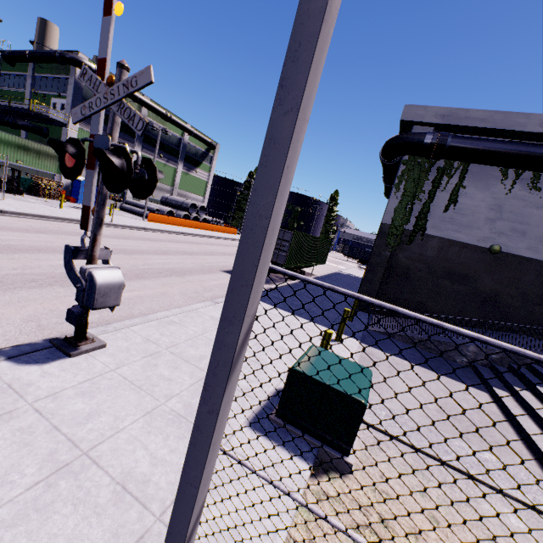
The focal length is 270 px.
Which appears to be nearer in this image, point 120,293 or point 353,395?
point 353,395

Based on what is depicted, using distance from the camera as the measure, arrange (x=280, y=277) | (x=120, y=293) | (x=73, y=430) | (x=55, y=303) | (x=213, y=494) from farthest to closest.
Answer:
(x=280, y=277)
(x=55, y=303)
(x=120, y=293)
(x=73, y=430)
(x=213, y=494)

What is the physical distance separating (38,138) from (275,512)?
42970 millimetres

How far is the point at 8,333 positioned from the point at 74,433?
3.62 m

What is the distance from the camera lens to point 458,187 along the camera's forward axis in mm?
13422

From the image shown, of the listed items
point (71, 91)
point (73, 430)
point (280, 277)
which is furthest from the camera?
point (71, 91)

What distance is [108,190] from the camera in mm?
4473

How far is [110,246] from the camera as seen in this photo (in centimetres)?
1540

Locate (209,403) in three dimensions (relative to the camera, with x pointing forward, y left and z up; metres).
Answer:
(1.90, 0.44, -0.92)

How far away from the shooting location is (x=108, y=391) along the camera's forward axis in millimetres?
4418

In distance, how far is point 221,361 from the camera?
1843 mm

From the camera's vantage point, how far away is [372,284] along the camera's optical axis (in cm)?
1483

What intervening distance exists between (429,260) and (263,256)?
1492 centimetres

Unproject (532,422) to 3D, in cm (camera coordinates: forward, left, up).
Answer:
(694, -667, -387)

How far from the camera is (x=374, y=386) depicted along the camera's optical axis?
710cm

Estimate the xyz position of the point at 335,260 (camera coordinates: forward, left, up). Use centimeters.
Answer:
(5788, -1365, 244)

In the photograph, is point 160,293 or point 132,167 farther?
point 160,293

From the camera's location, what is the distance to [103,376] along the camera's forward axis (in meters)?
4.73

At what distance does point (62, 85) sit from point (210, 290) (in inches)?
1322

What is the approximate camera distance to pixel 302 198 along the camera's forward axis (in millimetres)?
64375

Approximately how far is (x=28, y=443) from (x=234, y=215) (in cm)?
6914

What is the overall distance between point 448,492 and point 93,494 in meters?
5.20
